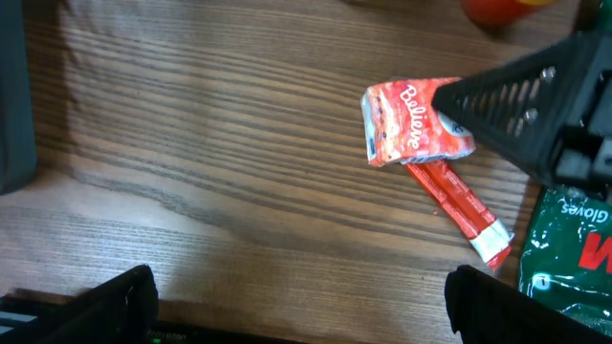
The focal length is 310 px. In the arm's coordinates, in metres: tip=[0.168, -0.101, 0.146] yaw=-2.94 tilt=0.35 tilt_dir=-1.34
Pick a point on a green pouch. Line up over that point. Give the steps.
Green pouch: at (566, 259)
Spot straight below the gripper: (307, 194)
Offset right in the picture ~ 0.208 m
Offset up in the picture ~ -0.048 m
Picture right, in the arm's axes = (cos(yaw), sin(yaw)) = (cos(-2.94), sin(-2.94)) = (-0.980, -0.200)
Picture up, in the arm's axes = (-sin(yaw), cos(yaw)) = (0.200, -0.980)
Move = offset right * picture right + offset up * picture up = 0.208 * (-0.980, -0.200) + (-0.048) * (0.200, -0.980) = (-0.213, 0.005) m
New position = tip + move = (0.168, -0.101) + (-0.213, 0.005) = (-0.045, -0.096) m
Distance to move = sqrt((-0.213)**2 + 0.005**2) = 0.213 m
Already lined up (within 0.02 m)? 0.213 >= 0.02, so no
